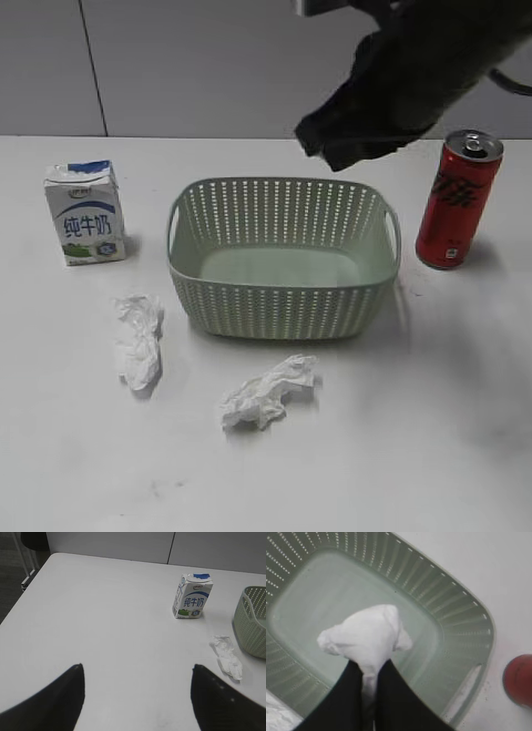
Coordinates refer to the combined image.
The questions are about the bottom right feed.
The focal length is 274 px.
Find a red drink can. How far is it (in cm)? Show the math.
Location: (528, 681)
Opposite edges: (526, 654), (526, 706)
Size in the image = 706 - 654 = 52 px
Actual size: about 4.9 cm
Depth = focal length * actual size / size in the image = 274 * 4.9 / 52 = 25.8 cm
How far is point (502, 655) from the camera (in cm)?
29.2
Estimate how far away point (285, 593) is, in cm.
30.1
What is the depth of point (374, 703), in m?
0.106
